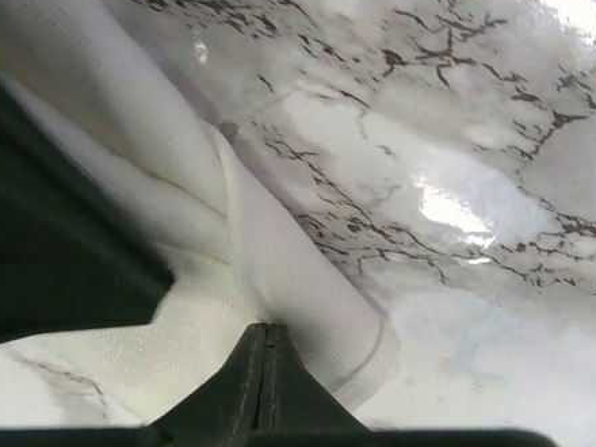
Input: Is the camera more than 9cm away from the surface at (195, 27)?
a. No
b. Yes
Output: b. Yes
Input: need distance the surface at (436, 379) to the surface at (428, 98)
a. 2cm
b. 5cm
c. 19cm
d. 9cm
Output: d. 9cm
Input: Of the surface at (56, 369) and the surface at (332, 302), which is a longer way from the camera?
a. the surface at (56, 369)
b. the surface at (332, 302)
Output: a. the surface at (56, 369)
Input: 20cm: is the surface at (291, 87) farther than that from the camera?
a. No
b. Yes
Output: a. No
